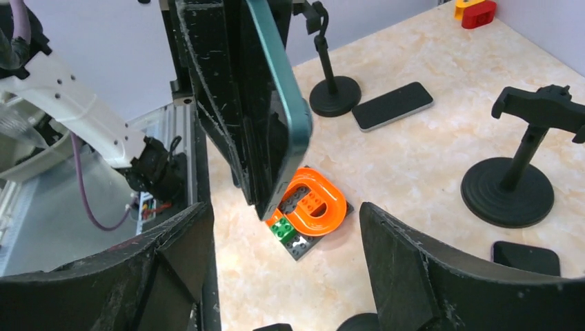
For the fingertips to be even with the phone stand at column 506, row 189, the arm must advance 16.6 cm.
Relative to the jaws, the side-to-side position of the phone stand at column 506, row 189 is 30.9 cm right.
